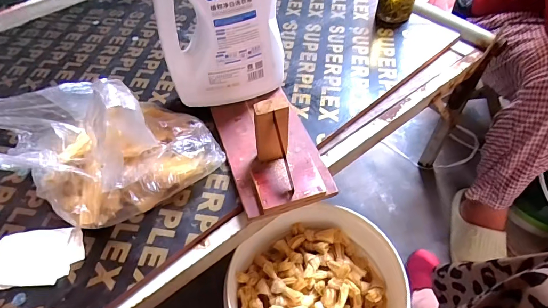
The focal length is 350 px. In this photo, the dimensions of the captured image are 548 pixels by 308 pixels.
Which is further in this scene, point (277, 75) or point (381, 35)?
point (381, 35)

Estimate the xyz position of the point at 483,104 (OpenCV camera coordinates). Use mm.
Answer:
(641, -151, 1073)

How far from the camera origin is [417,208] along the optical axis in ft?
2.881

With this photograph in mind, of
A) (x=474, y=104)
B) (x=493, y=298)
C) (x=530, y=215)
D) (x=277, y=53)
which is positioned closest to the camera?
(x=493, y=298)

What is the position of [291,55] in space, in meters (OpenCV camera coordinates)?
(0.032, -0.179, 0.639)

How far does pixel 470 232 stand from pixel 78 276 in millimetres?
750

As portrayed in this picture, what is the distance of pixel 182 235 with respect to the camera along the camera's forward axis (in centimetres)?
42.1

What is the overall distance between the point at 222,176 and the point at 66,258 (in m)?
0.203

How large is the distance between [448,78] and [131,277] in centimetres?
56.8

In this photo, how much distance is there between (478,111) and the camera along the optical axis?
1091 millimetres

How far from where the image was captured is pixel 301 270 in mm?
588

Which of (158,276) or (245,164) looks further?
(245,164)

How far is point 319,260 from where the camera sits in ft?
1.923

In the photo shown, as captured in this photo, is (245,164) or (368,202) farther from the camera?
(368,202)

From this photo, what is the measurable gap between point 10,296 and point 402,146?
92.0cm

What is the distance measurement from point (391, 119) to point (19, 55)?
0.680 meters

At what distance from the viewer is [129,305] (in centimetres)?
38.8

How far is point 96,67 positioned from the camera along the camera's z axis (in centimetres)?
63.0

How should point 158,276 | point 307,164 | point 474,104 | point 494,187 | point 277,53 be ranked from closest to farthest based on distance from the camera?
point 158,276, point 307,164, point 277,53, point 494,187, point 474,104

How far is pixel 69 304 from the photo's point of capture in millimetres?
376

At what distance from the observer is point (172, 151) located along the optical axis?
0.410 m

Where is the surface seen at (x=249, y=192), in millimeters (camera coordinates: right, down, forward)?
(-30, 48, 439)

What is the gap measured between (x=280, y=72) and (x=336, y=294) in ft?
1.184
